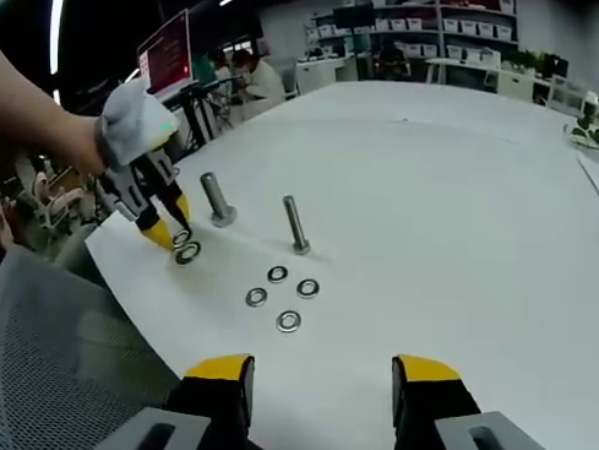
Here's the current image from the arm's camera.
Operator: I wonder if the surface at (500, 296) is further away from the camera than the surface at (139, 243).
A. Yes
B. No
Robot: B
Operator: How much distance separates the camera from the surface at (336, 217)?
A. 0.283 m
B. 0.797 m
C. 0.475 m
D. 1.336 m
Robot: A
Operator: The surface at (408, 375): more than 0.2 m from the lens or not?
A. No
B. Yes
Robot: A
